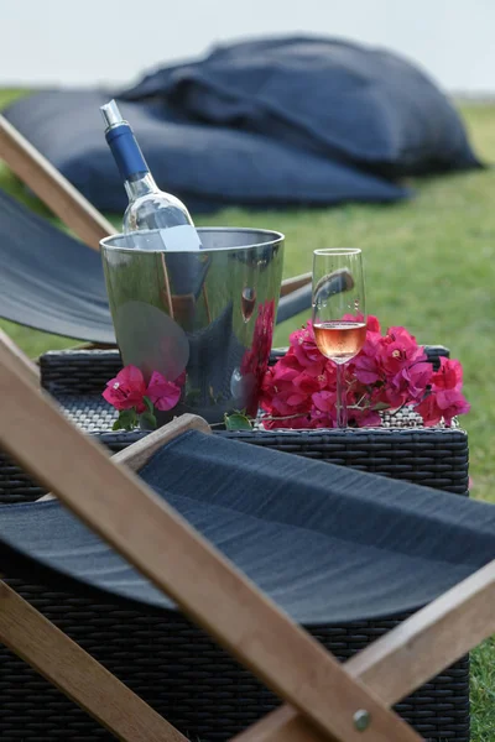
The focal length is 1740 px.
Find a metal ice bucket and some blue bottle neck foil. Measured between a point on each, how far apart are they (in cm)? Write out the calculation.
Metal ice bucket: pixel (197, 312), depth ≈ 187.5 cm
Blue bottle neck foil: pixel (126, 152), depth ≈ 198.0 cm
Offset across the image ≈ 20.4 cm
Depth offset = 198.0 − 187.5 = 10.5 cm
Straight-line distance = √(offset across the image² + depth offset²) = √(20.4² + 10.5²) = 22.9 cm
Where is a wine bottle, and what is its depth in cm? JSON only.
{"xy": [146, 189], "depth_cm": 198.5}
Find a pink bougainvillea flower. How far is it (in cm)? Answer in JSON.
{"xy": [363, 381], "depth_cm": 190.4}
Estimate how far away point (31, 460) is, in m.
1.337
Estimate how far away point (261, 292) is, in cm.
190.9
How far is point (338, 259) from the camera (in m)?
1.792
